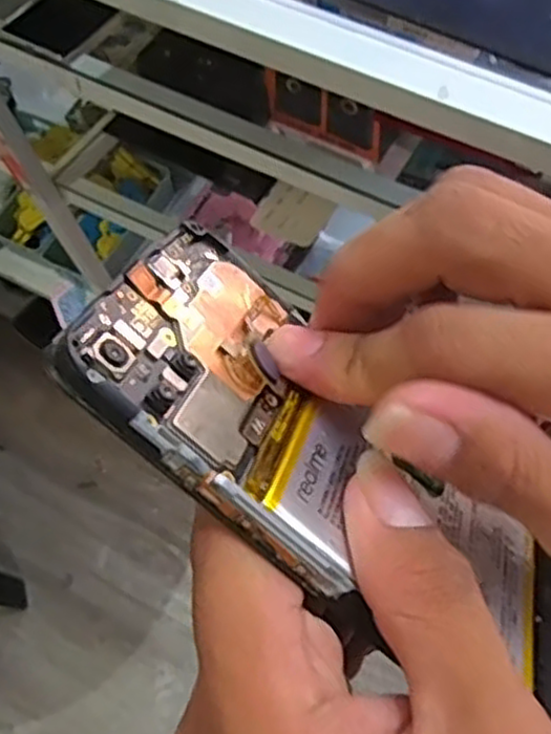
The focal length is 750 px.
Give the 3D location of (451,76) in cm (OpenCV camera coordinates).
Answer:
(10.1, -16.7, 42.0)

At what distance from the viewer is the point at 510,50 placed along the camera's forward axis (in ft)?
1.372

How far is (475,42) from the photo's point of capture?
423 millimetres

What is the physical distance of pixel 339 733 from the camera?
14.6cm

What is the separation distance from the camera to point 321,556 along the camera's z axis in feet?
0.542

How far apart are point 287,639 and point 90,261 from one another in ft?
3.216

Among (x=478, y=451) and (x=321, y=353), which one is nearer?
(x=478, y=451)

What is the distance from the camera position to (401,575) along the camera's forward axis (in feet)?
0.516

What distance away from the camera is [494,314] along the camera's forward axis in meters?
0.164

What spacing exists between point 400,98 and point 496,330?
0.302 meters

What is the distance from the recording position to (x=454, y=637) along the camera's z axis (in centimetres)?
14.9

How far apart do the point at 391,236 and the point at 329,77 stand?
30.3 cm

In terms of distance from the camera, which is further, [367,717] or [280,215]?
[280,215]

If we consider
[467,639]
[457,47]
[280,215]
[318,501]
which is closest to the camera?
[467,639]

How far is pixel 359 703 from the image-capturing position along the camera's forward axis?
0.506 feet

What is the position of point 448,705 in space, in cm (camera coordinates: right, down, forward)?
(3.4, 6.6, 14.6)

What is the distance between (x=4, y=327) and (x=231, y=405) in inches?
59.65

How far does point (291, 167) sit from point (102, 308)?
0.515 m

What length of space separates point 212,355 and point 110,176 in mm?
1131

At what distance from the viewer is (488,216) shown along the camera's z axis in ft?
0.537

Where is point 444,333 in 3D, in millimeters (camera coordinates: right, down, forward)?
(38, -7, 164)

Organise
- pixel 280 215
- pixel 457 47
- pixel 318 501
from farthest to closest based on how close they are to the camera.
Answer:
pixel 280 215, pixel 457 47, pixel 318 501
